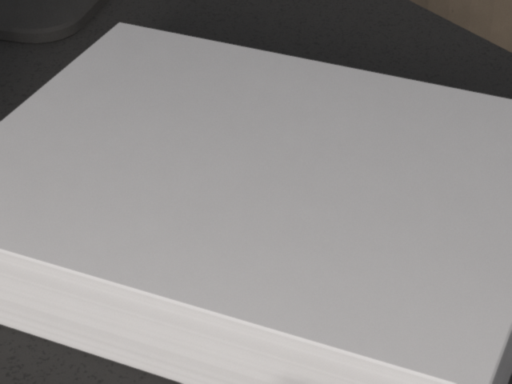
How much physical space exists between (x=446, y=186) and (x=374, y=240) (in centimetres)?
4.7

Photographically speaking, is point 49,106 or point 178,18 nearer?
point 49,106

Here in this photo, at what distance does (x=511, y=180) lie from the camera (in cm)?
42.5

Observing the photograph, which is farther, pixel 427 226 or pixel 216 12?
pixel 216 12

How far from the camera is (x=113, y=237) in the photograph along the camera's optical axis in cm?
40.0

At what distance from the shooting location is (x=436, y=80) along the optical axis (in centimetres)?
57.2

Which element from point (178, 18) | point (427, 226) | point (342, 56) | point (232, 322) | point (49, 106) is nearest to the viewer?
point (232, 322)

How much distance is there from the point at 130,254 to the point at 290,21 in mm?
280

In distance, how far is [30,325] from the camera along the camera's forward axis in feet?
1.36

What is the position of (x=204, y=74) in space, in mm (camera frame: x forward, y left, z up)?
(499, 24, 55)

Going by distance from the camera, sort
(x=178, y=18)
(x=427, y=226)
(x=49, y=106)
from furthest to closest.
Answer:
(x=178, y=18)
(x=49, y=106)
(x=427, y=226)

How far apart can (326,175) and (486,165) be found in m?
0.07

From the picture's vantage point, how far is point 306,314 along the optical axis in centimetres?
36.3

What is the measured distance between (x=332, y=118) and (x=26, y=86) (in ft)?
0.64

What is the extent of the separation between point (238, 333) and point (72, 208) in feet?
0.31

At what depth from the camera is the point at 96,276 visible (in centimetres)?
38.2

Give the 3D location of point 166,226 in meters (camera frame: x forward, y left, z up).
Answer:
(0.405, 0.034, -0.013)

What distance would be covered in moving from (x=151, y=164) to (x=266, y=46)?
190 mm

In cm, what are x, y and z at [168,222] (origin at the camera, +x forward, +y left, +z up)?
(40.7, 3.4, -1.2)

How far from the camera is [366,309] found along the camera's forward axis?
0.36 m

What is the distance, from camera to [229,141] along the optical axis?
0.45 m

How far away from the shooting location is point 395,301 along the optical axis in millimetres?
368

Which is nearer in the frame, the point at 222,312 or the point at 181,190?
the point at 222,312
